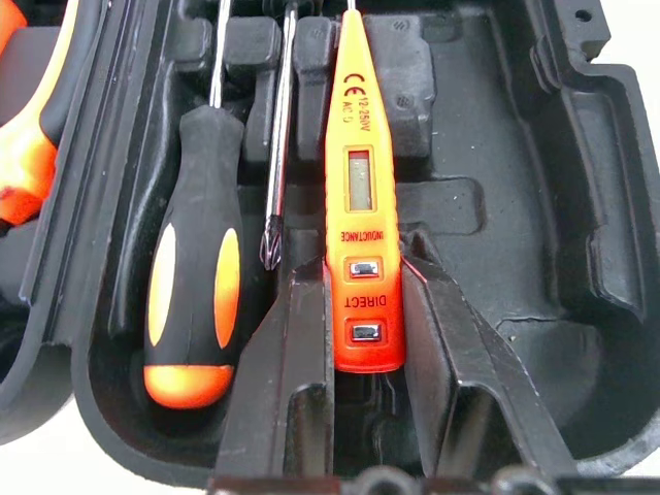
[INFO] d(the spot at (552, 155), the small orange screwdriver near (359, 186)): 65 mm
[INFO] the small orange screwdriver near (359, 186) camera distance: 95 mm
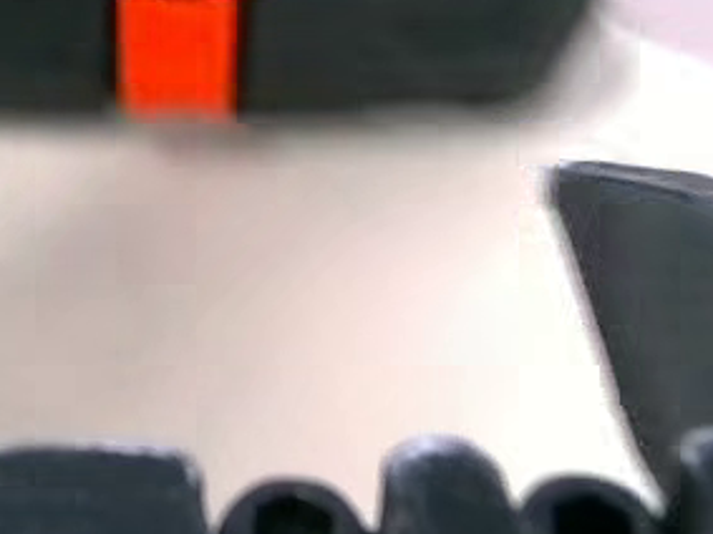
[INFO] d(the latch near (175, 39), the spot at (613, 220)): 121 mm
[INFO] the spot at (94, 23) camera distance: 191 mm
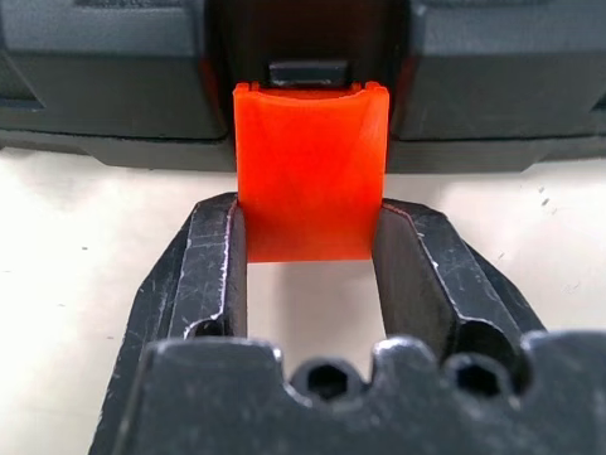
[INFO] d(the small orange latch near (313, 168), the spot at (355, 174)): 8 mm
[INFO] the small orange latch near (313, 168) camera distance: 89 mm
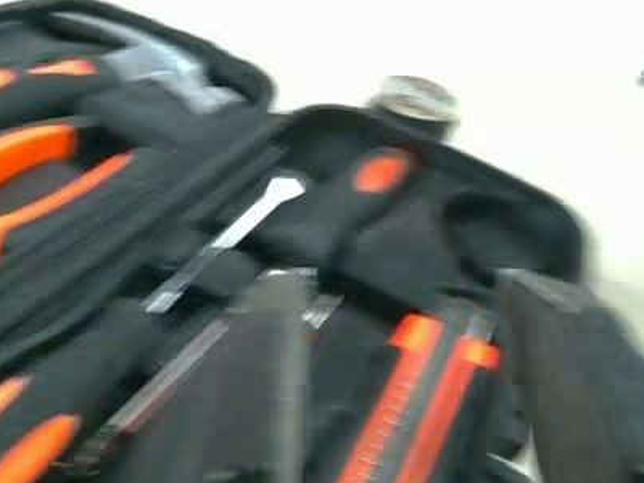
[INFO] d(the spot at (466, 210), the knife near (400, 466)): 125 mm
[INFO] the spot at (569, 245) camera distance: 245 mm
